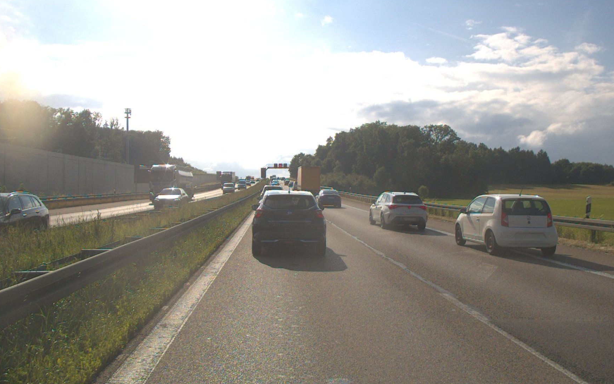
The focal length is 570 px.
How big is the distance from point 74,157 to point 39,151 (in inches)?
428

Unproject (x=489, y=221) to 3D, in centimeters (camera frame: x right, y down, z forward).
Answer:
(464, 71, 1457)

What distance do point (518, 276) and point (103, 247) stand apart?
7223 mm

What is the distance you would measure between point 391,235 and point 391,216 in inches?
102

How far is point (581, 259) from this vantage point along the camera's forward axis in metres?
13.4

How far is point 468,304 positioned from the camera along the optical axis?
7.84m

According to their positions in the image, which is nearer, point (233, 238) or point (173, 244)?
point (173, 244)

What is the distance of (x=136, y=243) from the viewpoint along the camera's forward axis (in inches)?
369

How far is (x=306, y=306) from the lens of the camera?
7552mm

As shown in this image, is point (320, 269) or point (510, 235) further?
point (510, 235)

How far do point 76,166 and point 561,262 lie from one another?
6802cm

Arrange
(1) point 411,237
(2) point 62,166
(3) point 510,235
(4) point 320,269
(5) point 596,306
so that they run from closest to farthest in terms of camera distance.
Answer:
(5) point 596,306 → (4) point 320,269 → (3) point 510,235 → (1) point 411,237 → (2) point 62,166

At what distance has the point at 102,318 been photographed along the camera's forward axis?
575 cm

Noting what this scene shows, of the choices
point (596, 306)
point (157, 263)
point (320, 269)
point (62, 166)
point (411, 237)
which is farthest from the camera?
point (62, 166)

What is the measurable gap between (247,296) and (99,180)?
76828 millimetres

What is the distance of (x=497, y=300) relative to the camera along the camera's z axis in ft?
26.5

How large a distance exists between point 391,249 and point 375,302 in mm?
6973

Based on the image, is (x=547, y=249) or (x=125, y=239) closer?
(x=125, y=239)

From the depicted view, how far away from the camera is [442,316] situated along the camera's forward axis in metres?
7.16

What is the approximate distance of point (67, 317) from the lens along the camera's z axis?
18.1 ft

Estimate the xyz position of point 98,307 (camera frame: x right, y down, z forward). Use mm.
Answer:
(-2174, 1146, 5932)

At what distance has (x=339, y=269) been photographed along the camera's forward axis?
10997mm

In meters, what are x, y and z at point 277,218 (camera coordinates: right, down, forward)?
(-0.67, 0.57, 12.84)
